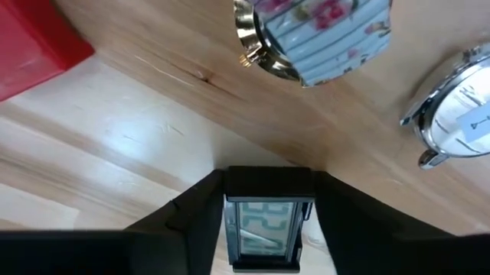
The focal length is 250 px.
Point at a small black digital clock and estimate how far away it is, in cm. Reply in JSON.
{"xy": [267, 221], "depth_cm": 9.8}
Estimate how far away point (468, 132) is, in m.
0.071
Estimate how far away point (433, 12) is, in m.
0.062
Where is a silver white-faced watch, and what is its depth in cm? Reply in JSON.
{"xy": [459, 114], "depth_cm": 6.9}
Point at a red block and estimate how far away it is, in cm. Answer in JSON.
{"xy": [31, 46], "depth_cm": 6.1}
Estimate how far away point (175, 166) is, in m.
0.098
